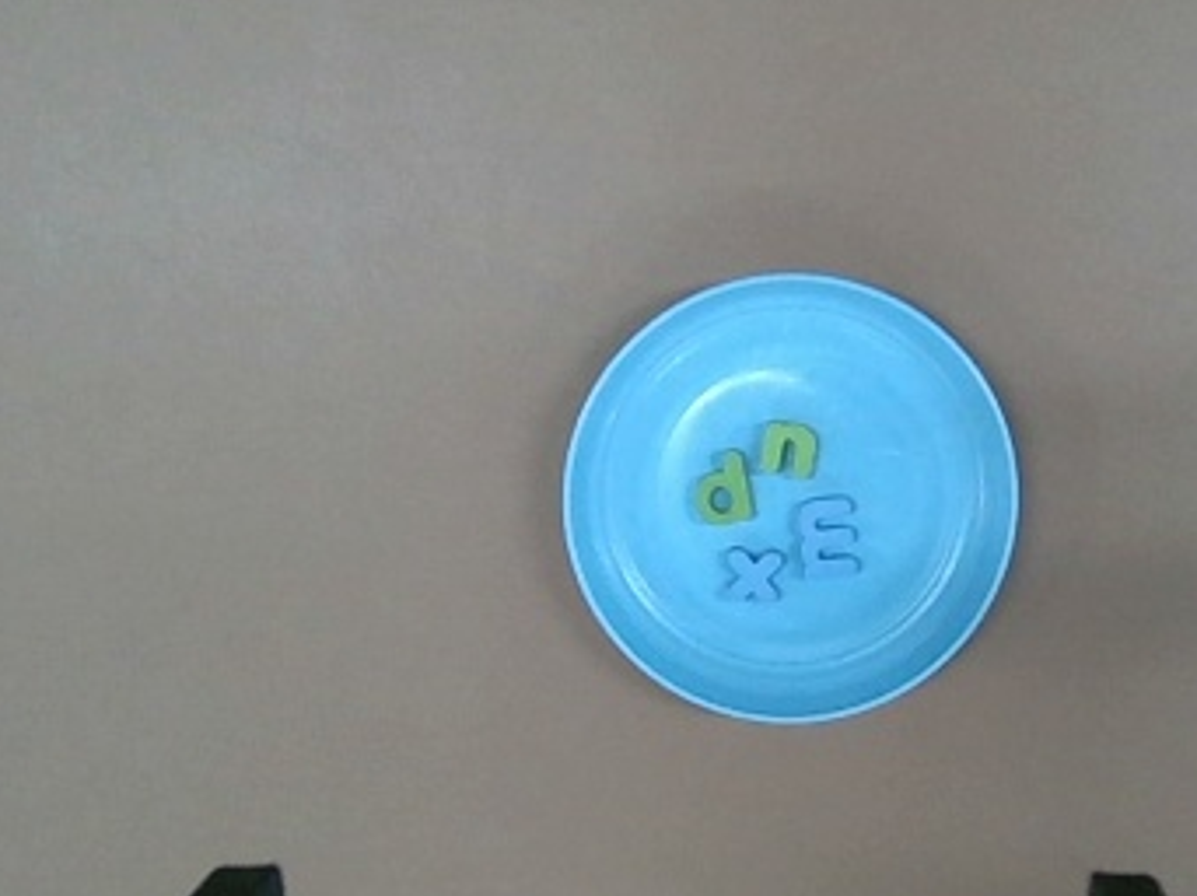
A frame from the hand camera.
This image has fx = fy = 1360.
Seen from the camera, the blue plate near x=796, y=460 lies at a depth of 61.5 cm.
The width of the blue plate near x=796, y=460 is 20.0 cm.
